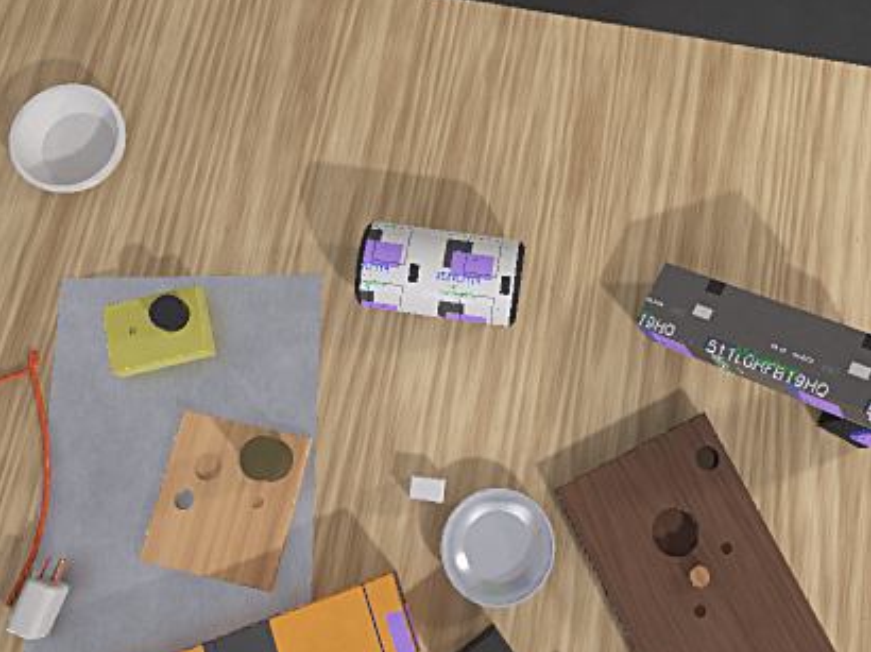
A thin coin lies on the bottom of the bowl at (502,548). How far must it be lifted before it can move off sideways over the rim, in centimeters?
1.7
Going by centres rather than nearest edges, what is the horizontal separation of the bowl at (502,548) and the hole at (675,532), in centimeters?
13.0
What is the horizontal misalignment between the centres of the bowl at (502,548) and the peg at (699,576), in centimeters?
14.6
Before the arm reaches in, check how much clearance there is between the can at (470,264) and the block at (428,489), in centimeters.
11.9
